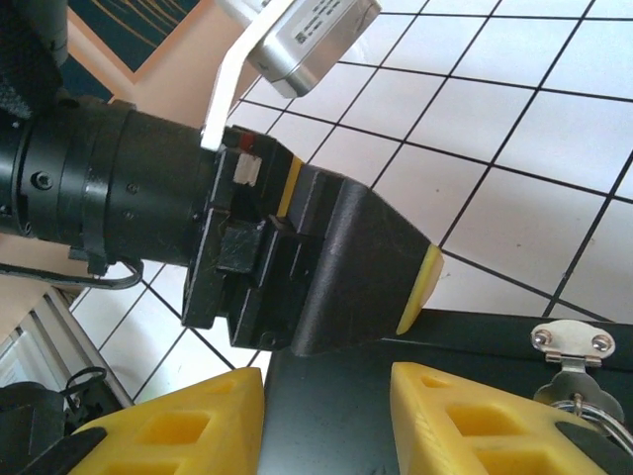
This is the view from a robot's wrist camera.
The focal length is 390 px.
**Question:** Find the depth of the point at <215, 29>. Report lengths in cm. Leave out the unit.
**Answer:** 61.7

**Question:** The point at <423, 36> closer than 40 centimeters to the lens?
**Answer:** no

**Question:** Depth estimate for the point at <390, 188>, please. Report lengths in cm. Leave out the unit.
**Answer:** 41.2

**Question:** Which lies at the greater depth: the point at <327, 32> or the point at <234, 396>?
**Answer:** point at <327, 32>

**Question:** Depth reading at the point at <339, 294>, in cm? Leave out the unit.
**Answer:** 12.3

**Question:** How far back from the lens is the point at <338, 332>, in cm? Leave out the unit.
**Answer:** 12.8

